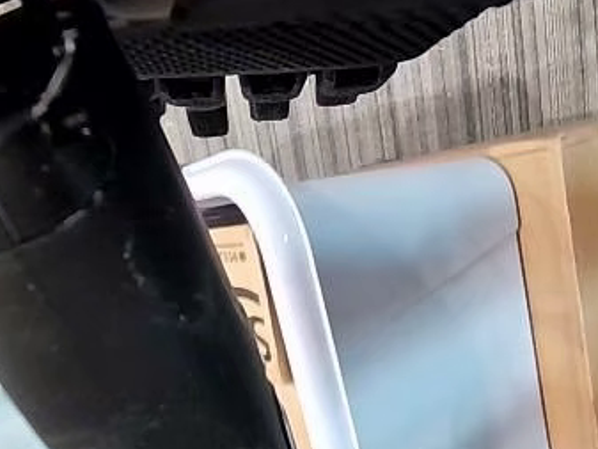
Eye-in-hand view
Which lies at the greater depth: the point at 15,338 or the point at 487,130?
The point at 487,130

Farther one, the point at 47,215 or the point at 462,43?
The point at 462,43

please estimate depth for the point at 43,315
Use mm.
~57 mm

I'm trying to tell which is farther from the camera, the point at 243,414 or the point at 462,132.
The point at 462,132

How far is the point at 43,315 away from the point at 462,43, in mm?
~714 mm

